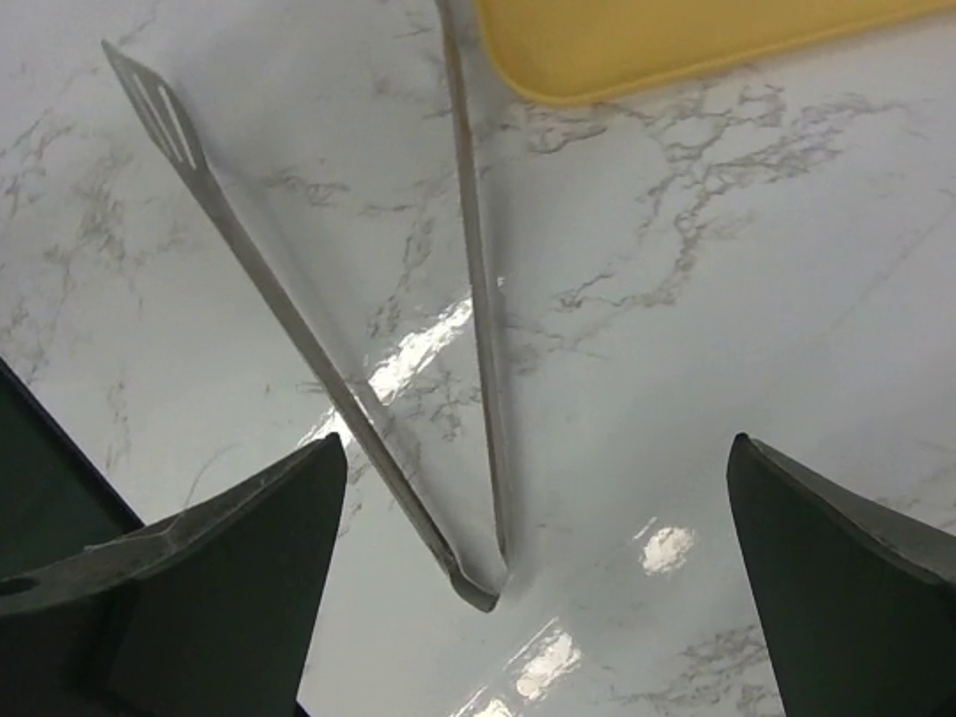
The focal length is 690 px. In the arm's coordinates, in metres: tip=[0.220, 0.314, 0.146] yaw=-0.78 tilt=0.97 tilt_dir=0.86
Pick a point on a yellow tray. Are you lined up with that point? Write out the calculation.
Yellow tray: pixel (590, 16)
Where the gripper would land if lowered vertically: (567, 447)
Offset right in the picture ~ 0.012 m
Offset up in the picture ~ 0.179 m
Picture right, in the arm's axes = (cos(yaw), sin(yaw)) = (cos(-0.78), sin(-0.78)) = (0.711, -0.703)
Picture up, in the arm's axes = (-sin(yaw), cos(yaw)) = (0.703, 0.711)
Move = offset right * picture right + offset up * picture up = 0.012 * (0.711, -0.703) + 0.179 * (0.703, 0.711) = (0.134, 0.119) m
Goal = tip + move = (0.220, 0.314) + (0.134, 0.119) = (0.354, 0.433) m
Distance to move = sqrt(0.134**2 + 0.119**2) = 0.179 m
Lined up (within 0.02 m)? 0.179 >= 0.02, so no
